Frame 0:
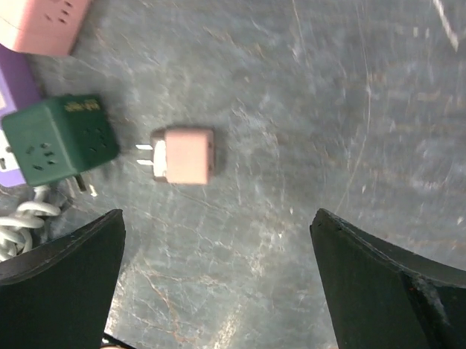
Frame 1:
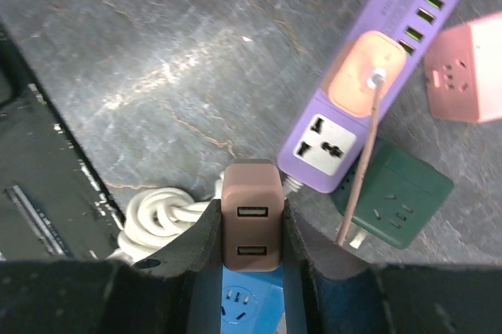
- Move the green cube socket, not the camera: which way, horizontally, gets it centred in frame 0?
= right
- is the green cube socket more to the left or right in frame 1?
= right
